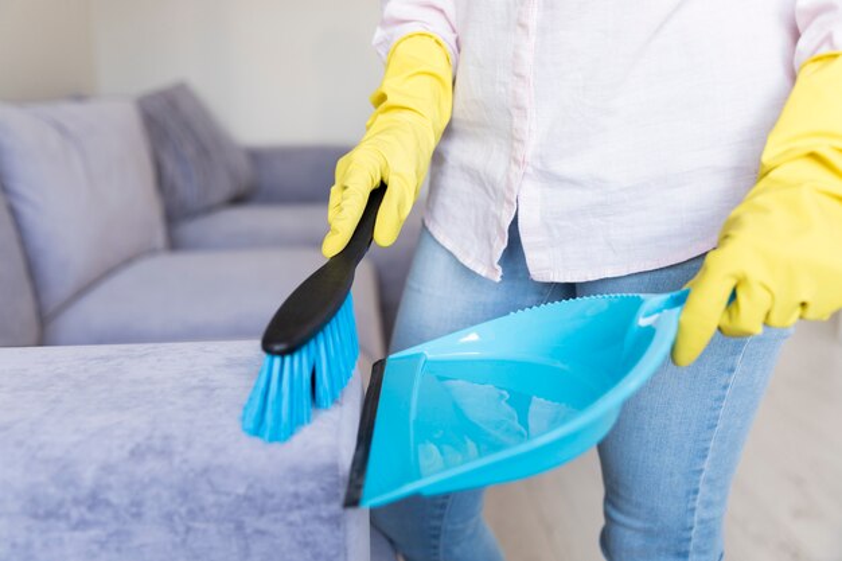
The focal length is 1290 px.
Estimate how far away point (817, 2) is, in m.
1.10
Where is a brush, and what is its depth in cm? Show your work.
Position in the image: (310, 343)
Opposite edges: (266, 440), (382, 184)
Size in the image = √((382 − 266)² + (440 − 184)²) = 281 px
True size ≈ 21.1 cm
Distance = focal length × true size / size in the image = 1290 × 21.1 / 281 = 96.9 cm
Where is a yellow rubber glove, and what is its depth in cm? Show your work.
Position in the image: (394, 140)
Opposite edges: (330, 256), (437, 38)
Size in the image = √((437 − 330)² + (256 − 38)²) = 243 px
True size ≈ 24.5 cm
Distance = focal length × true size / size in the image = 1290 × 24.5 / 243 = 130.1 cm
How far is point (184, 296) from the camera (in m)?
1.88
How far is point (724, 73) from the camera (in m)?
1.15
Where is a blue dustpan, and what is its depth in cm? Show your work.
Position in the image: (507, 396)
Opposite edges: (351, 466), (685, 299)
Size in the image = √((685 − 351)² + (466 − 299)²) = 373 px
True size ≈ 30.8 cm
Distance = focal length × true size / size in the image = 1290 × 30.8 / 373 = 106.5 cm
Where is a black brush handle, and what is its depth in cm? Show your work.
Position in the image: (322, 289)
Opposite edges: (273, 354), (385, 186)
Size in the image = √((385 − 273)² + (354 − 186)²) = 202 px
True size ≈ 15.1 cm
Distance = focal length × true size / size in the image = 1290 × 15.1 / 202 = 96.4 cm
